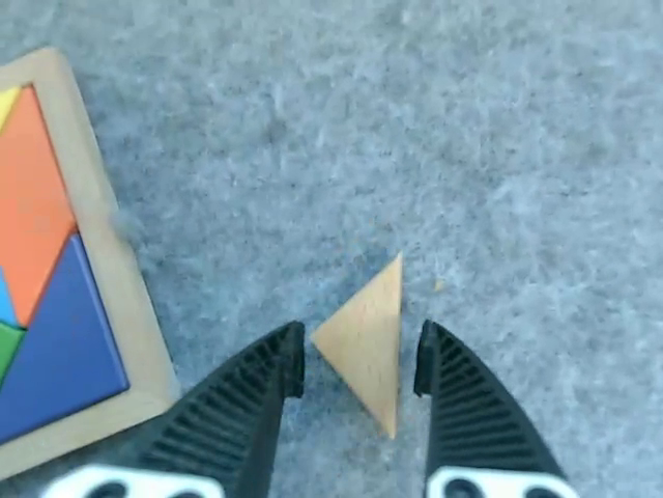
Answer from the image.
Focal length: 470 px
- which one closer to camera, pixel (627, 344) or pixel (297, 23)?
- pixel (627, 344)
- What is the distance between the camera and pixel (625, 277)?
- Its depth is about 13.1 cm.
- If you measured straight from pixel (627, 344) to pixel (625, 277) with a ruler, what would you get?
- Around 1.8 cm.
